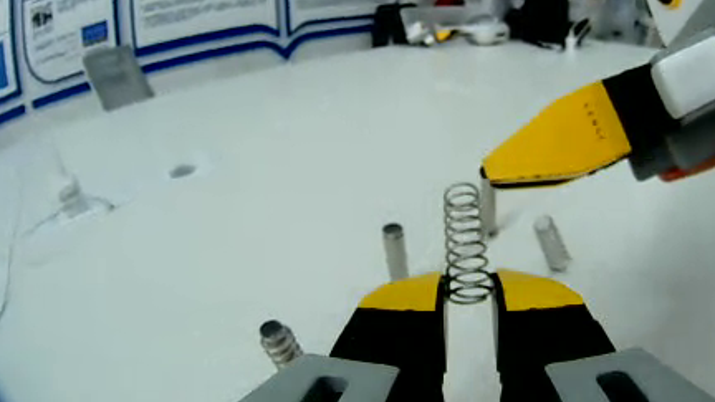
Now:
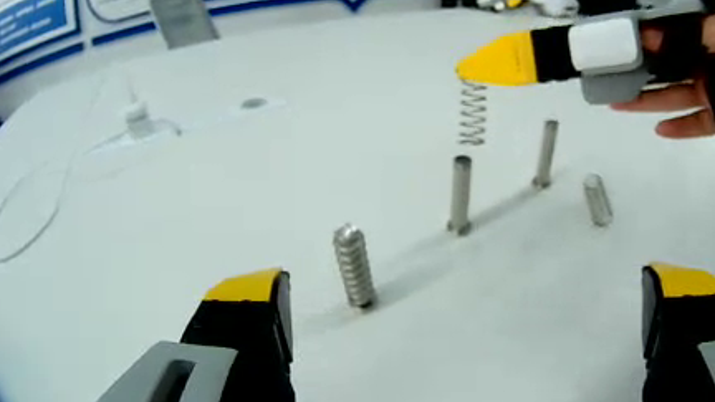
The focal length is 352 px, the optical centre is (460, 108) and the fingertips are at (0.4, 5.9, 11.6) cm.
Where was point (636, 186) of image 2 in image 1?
[588, 221]
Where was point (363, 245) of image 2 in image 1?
[292, 341]
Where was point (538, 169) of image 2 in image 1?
[483, 218]
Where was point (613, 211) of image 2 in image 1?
[570, 253]
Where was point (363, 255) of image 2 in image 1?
[295, 350]
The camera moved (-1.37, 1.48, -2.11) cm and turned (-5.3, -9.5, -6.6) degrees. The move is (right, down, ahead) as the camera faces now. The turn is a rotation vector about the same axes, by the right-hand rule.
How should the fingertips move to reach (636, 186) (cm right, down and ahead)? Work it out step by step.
In image 1: (588, 221)
Lens distortion: too large to triangulate
Estimated depth ≈ 28.5 cm
Right of the camera ≈ 16.0 cm
Down from the camera ≈ 7.1 cm
From the fingertips = (right, down, depth) - fingertips = (16.0, 7.1, 28.5) - (0.4, 5.9, 11.6) = (15.6, 1.2, 16.9) cm
Would closing now pinch that exact spot? no
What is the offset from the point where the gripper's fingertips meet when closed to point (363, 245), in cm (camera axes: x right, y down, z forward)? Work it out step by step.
In image 1: (292, 341)
Lens distortion: too large to triangulate
Estimated depth ≈ 15.6 cm
Right of the camera ≈ -4.7 cm
Down from the camera ≈ 6.6 cm
From the fingertips = (right, down, depth) - fingertips = (-4.7, 6.6, 15.6) - (0.4, 5.9, 11.6) = (-5.1, 0.7, 4.0) cm
Would closing now pinch that exact spot? no
